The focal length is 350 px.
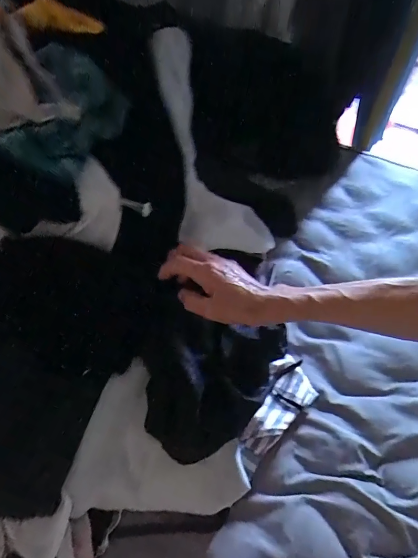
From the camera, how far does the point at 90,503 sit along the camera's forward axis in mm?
448

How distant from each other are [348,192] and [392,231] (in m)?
0.156

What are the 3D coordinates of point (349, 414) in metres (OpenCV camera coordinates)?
(0.230, 0.221, 0.575)

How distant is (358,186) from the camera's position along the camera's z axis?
909 mm

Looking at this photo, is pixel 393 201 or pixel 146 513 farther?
pixel 393 201

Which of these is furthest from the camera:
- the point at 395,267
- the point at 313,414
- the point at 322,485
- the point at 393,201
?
the point at 393,201

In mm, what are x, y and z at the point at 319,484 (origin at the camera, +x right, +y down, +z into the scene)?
(161, 299, 515)

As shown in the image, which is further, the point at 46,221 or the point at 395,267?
the point at 395,267

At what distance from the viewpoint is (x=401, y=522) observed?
48.9 centimetres

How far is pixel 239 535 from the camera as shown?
18.67 inches

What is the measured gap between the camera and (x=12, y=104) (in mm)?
486

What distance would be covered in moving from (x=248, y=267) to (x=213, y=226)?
14.3 centimetres

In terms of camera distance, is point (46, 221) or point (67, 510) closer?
point (67, 510)

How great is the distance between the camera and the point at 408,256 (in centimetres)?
76.6

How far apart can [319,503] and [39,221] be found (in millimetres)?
570

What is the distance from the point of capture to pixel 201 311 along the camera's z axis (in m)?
0.406

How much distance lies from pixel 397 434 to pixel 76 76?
30.76 inches

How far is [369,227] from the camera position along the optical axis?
825mm

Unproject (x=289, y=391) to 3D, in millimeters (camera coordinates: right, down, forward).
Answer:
(127, 179, 561)

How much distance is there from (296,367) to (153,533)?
31.3cm

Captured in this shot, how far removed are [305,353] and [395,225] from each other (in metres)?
0.416

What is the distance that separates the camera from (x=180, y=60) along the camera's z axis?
25.27 inches

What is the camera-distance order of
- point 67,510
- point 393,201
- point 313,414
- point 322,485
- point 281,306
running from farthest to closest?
1. point 393,201
2. point 313,414
3. point 322,485
4. point 67,510
5. point 281,306
